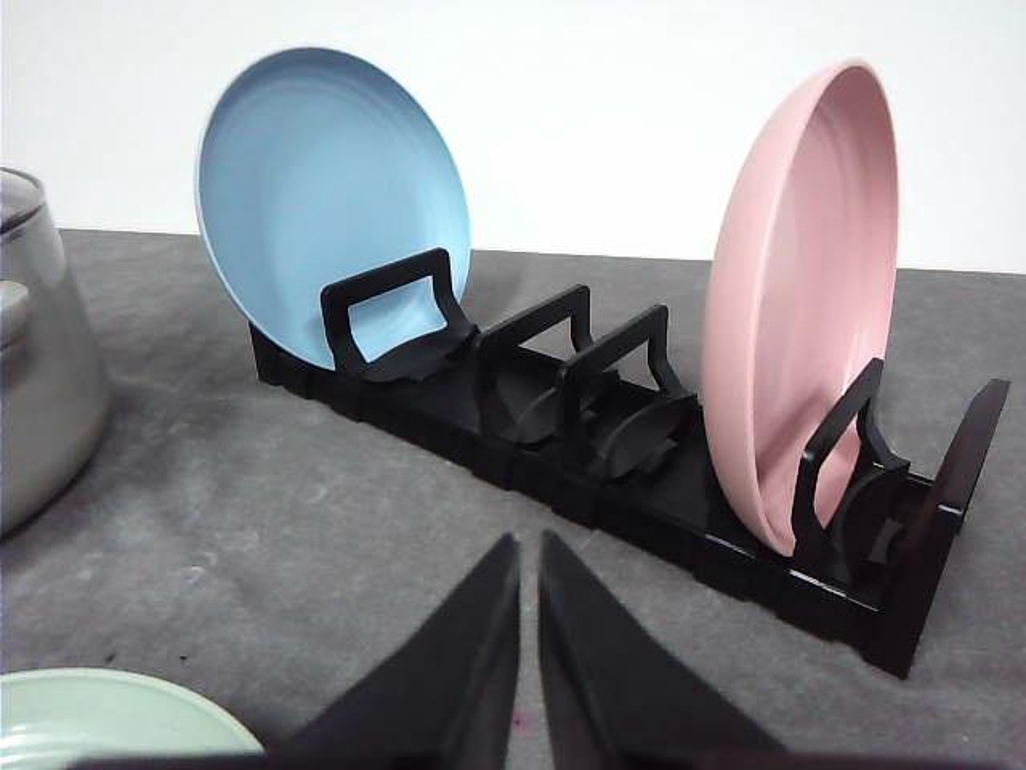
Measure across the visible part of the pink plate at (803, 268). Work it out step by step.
True size ≈ 16.8 cm
Opposite edges: (769, 544), (828, 69)
Apparent size = √((828 - 769)² + (544 - 69)²) = 479 px
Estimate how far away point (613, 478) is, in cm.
35.3
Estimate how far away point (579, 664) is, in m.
0.081
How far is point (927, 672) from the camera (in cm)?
27.6
